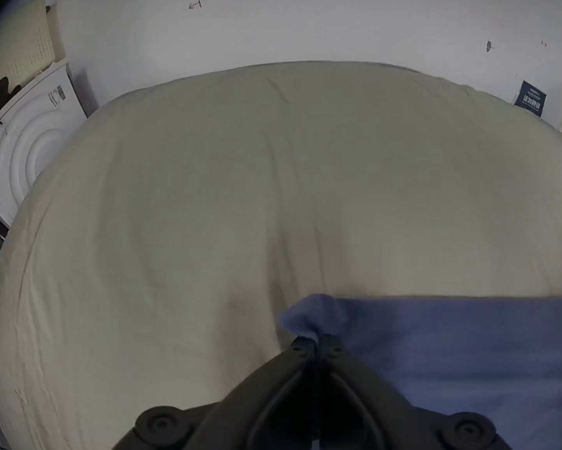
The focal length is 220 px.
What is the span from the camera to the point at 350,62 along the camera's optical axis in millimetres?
517

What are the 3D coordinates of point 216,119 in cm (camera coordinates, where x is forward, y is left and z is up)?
(29.3, 9.7, 15.3)

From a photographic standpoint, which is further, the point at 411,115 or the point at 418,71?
the point at 418,71

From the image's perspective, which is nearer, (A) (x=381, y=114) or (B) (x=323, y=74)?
(A) (x=381, y=114)

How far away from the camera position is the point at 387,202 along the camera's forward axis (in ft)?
0.528

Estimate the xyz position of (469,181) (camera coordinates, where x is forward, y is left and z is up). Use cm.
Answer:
(16.9, -19.2, 5.2)

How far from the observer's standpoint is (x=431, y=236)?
137 mm

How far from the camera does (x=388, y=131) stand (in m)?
0.230

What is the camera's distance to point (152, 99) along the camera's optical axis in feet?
1.600

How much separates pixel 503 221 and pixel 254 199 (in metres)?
0.233

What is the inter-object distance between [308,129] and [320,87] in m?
0.175

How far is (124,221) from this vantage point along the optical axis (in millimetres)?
191

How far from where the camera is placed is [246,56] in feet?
1.967

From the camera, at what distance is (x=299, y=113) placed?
0.272m

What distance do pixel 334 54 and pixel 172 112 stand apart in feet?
1.719

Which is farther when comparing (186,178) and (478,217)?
(186,178)

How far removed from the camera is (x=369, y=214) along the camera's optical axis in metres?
0.156

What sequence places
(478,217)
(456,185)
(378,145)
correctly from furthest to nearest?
(378,145) → (456,185) → (478,217)

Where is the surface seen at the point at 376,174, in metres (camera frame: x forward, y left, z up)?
(0.182, -0.084, 0.047)

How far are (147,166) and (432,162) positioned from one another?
330 millimetres

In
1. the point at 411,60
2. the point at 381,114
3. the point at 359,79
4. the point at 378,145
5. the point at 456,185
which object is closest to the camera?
the point at 456,185

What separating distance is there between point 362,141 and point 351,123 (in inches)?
1.72

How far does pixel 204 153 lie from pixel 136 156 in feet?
0.428
